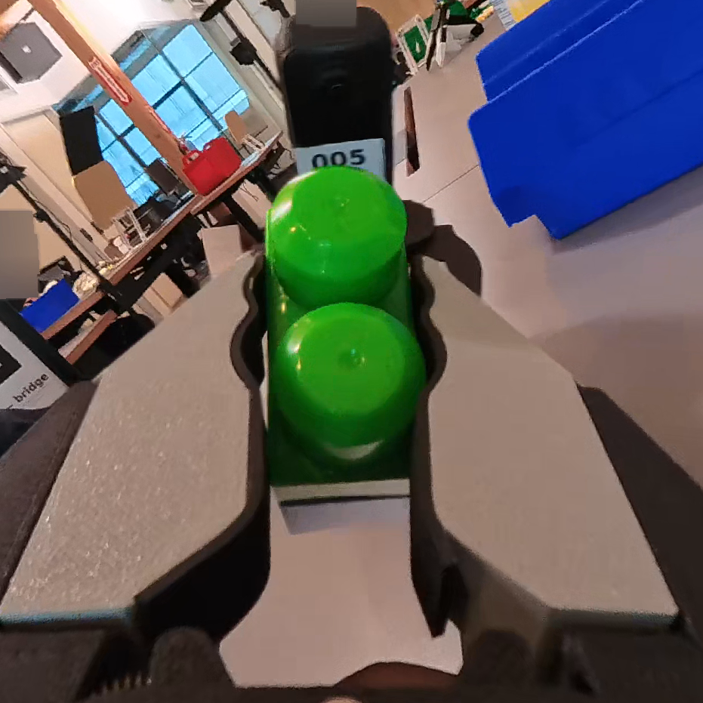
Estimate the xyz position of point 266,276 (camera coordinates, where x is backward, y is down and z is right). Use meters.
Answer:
(-0.127, -0.016, -0.018)

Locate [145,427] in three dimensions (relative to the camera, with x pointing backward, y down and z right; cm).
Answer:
(-8.5, 1.0, -2.9)

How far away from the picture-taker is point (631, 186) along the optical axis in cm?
36.0

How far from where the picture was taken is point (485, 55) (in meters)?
0.508

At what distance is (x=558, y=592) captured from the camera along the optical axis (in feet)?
0.220

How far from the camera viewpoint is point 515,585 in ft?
0.220

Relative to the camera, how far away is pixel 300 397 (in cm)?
10.4

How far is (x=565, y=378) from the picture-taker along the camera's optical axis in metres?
0.096

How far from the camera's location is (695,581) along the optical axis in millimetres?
68

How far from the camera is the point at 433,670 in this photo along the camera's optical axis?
21.3 cm

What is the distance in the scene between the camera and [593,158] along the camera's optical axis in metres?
0.352

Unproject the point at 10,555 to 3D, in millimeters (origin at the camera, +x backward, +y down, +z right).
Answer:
(-69, 22, -38)
